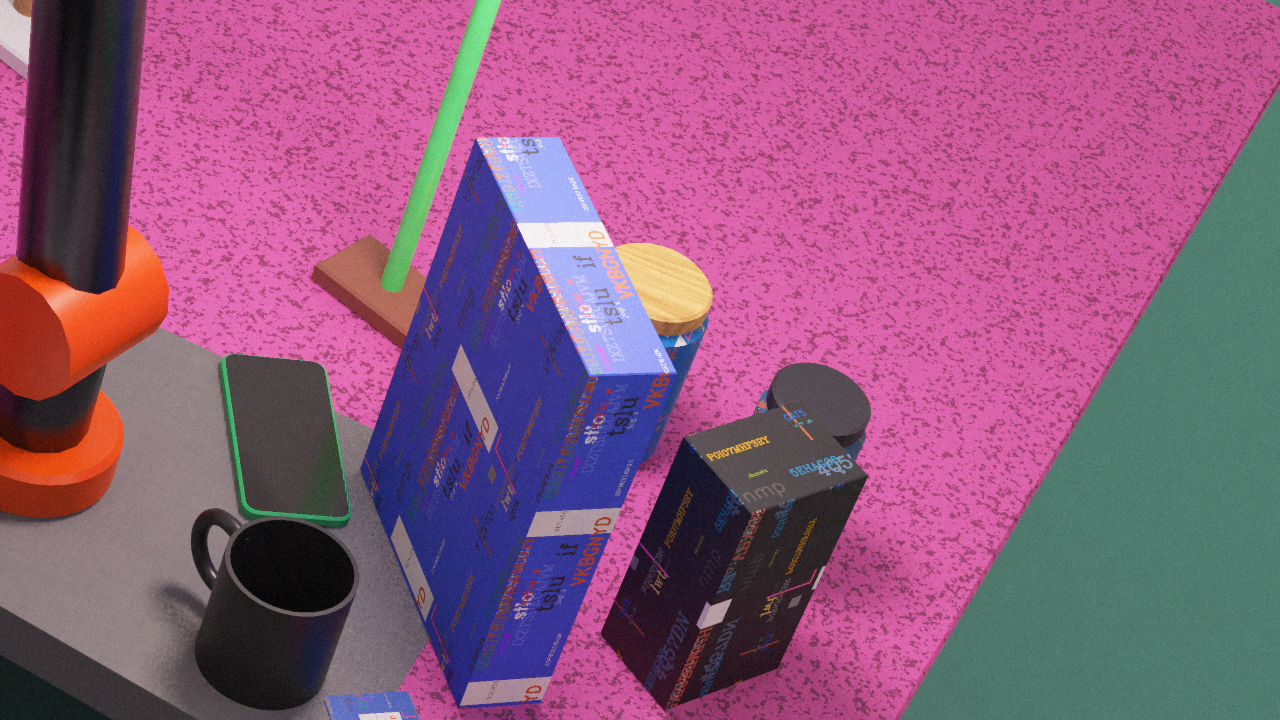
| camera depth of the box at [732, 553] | 7.0 ft |
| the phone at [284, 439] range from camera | 7.5 ft |
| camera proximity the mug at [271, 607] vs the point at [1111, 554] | the mug at [271, 607] |
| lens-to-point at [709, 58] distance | 8.9 ft |
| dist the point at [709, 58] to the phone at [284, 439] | 1.9 ft |
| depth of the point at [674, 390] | 7.6 ft |
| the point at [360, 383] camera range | 7.7 ft |
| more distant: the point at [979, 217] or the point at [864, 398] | the point at [979, 217] |
